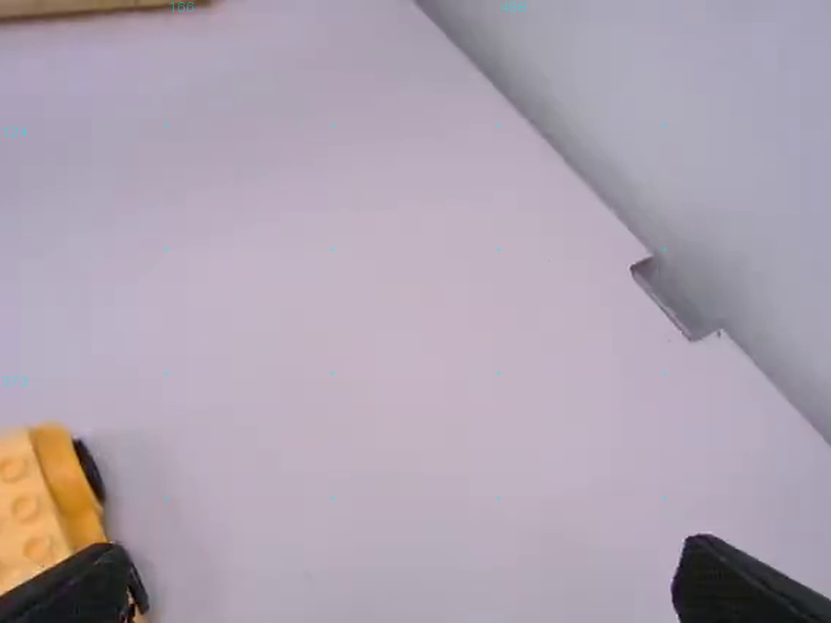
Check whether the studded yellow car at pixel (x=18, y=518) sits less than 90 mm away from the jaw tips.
no
